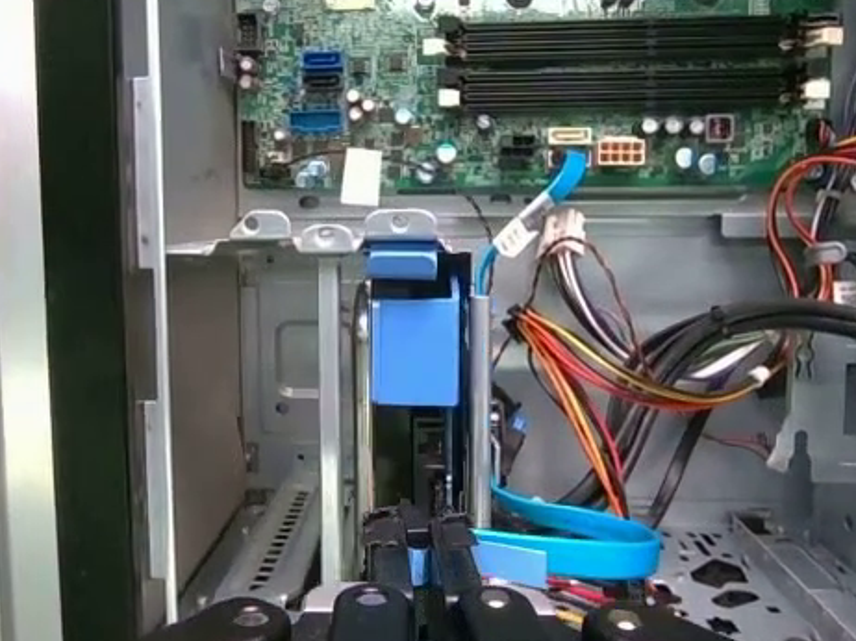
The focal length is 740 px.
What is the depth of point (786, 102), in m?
0.297
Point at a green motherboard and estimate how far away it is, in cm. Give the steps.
Position in the image: (471, 0)
Edge pixels: (238, 8), (832, 8)
Span in the image = 832 - 238 = 594 px
Real span: about 24.6 cm
Depth = focal length * real span / span in the image = 740 * 24.6 / 594 = 30.6 cm
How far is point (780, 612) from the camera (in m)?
0.256
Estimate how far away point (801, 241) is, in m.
0.300
